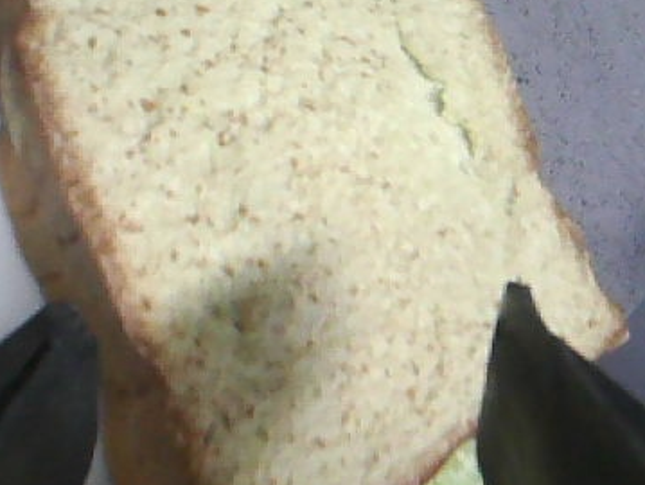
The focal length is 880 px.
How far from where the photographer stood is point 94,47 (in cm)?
14.9

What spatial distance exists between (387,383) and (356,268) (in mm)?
22

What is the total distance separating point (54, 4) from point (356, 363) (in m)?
0.084

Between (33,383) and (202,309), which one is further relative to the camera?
(202,309)

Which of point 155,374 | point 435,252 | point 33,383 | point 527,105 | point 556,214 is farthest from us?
point 527,105

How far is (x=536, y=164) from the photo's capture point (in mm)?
201

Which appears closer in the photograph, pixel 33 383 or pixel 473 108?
pixel 33 383

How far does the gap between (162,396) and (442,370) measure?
0.058 metres

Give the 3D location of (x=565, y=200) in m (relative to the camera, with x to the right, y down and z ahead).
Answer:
(0.097, -0.017, 0.355)

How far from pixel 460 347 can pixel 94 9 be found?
0.315 feet

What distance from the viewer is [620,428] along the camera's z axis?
88 millimetres

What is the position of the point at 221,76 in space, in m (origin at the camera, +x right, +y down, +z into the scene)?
(-0.019, -0.031, 0.161)

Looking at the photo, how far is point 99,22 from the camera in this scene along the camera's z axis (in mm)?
150

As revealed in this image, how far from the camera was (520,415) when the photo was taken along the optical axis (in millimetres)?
105

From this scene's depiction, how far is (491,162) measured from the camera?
0.193m

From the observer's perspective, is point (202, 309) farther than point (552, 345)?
Yes

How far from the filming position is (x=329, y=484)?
161 mm

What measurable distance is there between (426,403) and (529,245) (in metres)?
0.045

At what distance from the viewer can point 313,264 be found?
16.5 cm

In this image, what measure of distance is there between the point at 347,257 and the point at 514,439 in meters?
0.069

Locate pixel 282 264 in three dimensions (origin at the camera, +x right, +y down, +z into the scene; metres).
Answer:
(-0.007, 0.004, 0.162)

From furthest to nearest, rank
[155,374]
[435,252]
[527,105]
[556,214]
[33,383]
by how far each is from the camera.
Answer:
[527,105] > [556,214] > [435,252] > [155,374] > [33,383]

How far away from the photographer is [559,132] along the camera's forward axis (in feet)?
1.195
